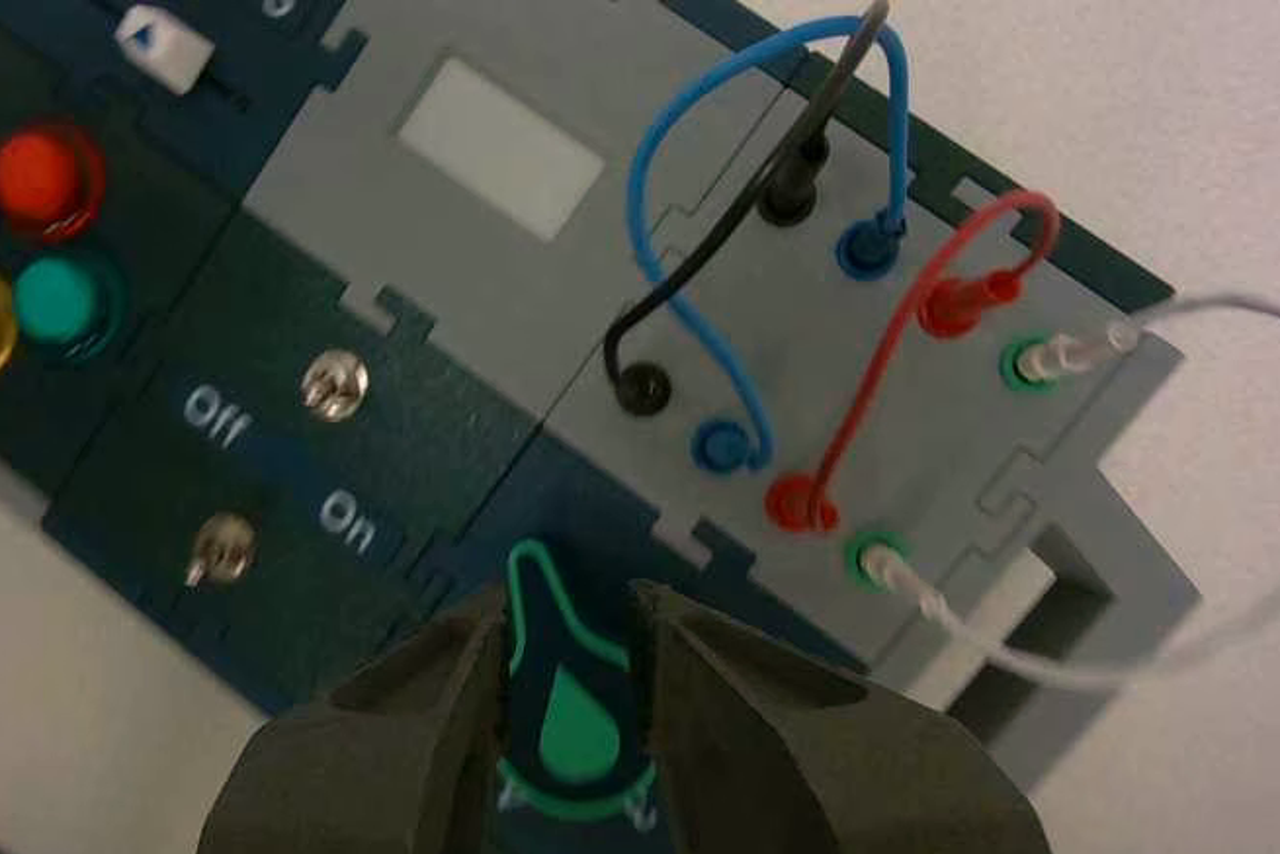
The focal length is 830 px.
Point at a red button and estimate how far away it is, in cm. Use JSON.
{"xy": [47, 176], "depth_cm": 21.8}
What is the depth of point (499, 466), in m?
0.21
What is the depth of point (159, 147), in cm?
22.2
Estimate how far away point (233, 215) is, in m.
0.22
